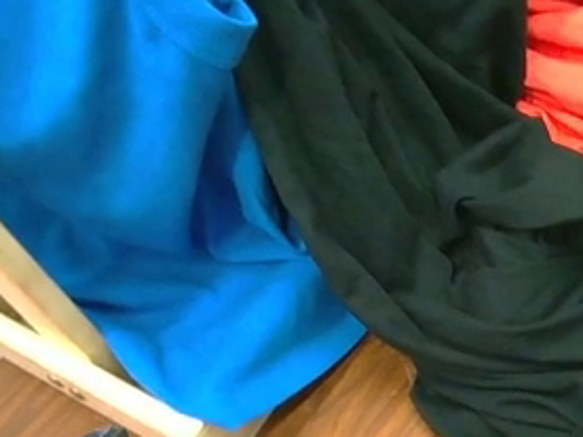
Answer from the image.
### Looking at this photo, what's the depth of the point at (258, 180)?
approximately 47.0 cm

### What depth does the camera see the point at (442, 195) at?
approximately 46.9 cm

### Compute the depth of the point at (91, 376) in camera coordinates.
approximately 50.3 cm

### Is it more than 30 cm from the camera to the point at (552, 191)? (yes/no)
yes

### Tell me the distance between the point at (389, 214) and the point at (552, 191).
approximately 9.2 cm

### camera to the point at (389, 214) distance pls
approximately 46.7 cm

